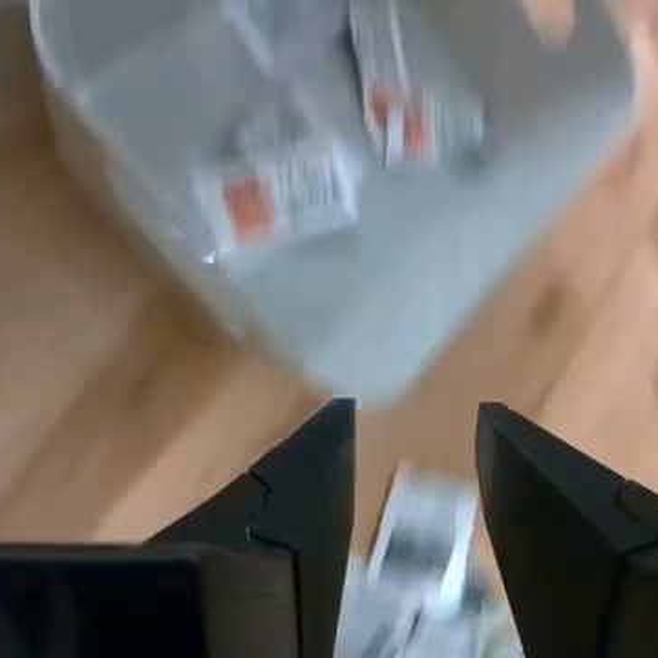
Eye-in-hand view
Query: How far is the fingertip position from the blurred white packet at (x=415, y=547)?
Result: The gap is 18.3 cm.
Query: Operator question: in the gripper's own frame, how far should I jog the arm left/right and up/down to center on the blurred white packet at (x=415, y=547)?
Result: Move the gripper 1.2 cm right and 13.1 cm down.
